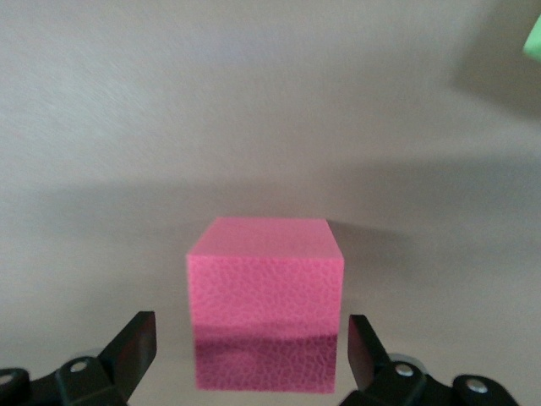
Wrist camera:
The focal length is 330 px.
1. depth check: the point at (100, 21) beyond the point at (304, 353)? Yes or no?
yes
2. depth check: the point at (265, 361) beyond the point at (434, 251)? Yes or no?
no
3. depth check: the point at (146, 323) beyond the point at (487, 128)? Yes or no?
no
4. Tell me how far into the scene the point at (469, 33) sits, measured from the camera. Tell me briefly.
Depth: 15.8 cm.
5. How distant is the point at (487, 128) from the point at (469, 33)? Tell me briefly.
Estimated: 4.7 cm.
